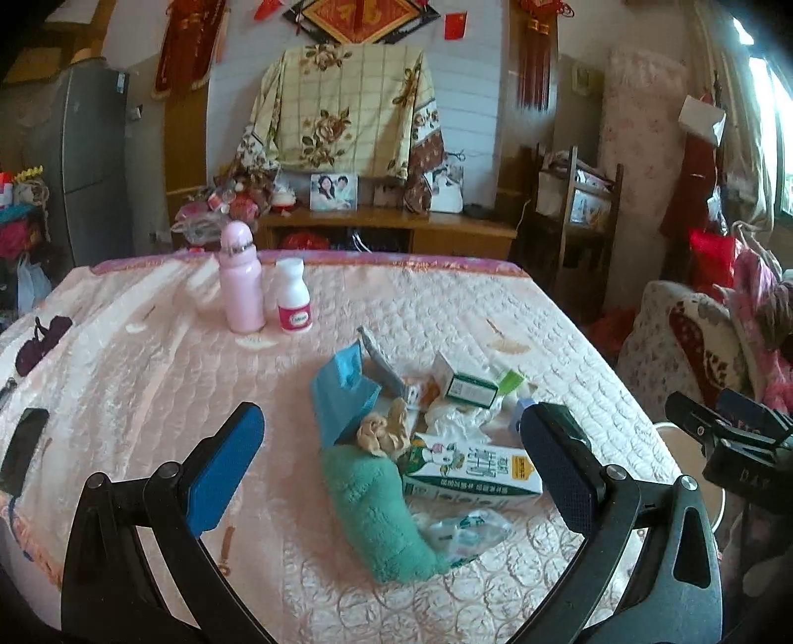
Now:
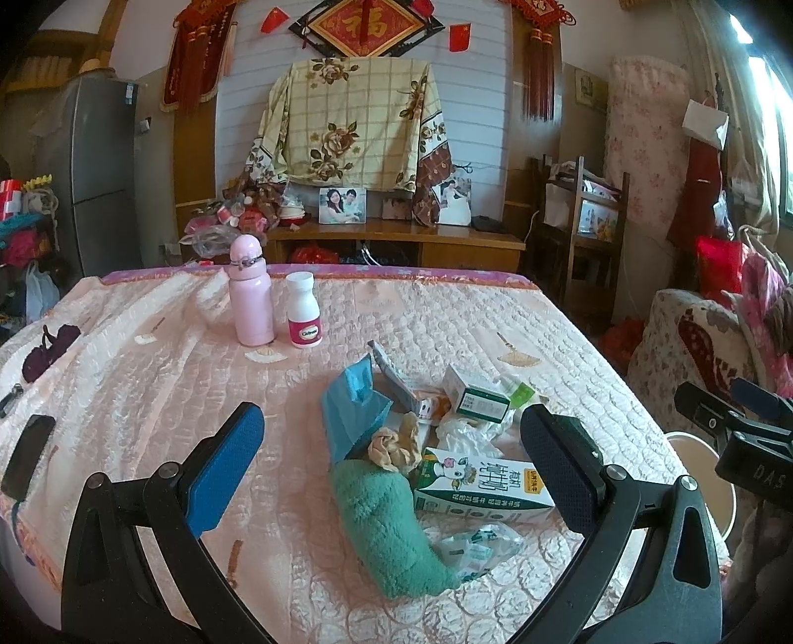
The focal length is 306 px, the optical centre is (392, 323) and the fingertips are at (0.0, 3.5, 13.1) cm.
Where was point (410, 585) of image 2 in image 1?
[400, 570]
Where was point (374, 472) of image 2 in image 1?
[363, 458]
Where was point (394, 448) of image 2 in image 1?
[383, 434]
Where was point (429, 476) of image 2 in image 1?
[417, 462]
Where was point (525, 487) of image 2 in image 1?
[512, 473]
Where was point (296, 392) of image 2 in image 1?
[286, 377]
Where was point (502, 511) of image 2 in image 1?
[490, 497]
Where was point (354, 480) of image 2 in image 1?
[343, 465]
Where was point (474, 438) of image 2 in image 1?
[462, 424]
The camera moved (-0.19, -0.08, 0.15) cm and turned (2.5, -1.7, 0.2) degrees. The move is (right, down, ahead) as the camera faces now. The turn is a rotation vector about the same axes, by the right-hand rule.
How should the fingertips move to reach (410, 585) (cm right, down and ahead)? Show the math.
In image 1: (400, 570)
Lens distortion: too large to triangulate
Estimated depth ≈ 14.6 cm
Right of the camera ≈ 1.2 cm
Down from the camera ≈ 17.3 cm
Offset = (right, down, depth) − fingertips = (1.2, 17.3, 14.6) − (0.0, 3.5, 13.1) = (1.2, 13.8, 1.5) cm
If I closed now, would that point be between the fingertips? no
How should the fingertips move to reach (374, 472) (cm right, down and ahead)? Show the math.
In image 1: (363, 458)
Lens distortion: small
Without the rotation = (363, 458) rotated by (-2.5, 1.7, -0.2) degrees = (372, 474)
Shift in x = 372 − 374 = -2 px, too small to triangulate
Estimated depth ≈ 20.9 cm
Right of the camera ≈ -1.4 cm
Down from the camera ≈ 11.1 cm
Offset = (right, down, depth) − fingertips = (-1.4, 11.1, 20.9) − (0.0, 3.5, 13.1) = (-1.4, 7.6, 7.8) cm
If I closed now, would that point be between the fingertips? no
